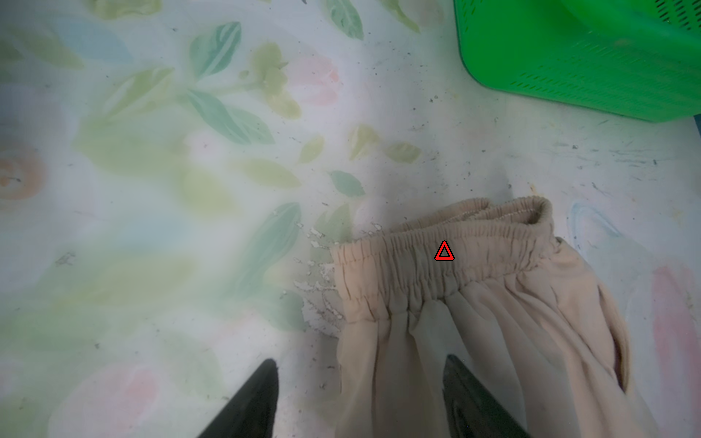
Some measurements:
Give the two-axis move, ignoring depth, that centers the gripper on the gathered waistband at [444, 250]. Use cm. That's 5.9cm to the right and 0.2cm up.
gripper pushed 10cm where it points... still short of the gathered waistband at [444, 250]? nope
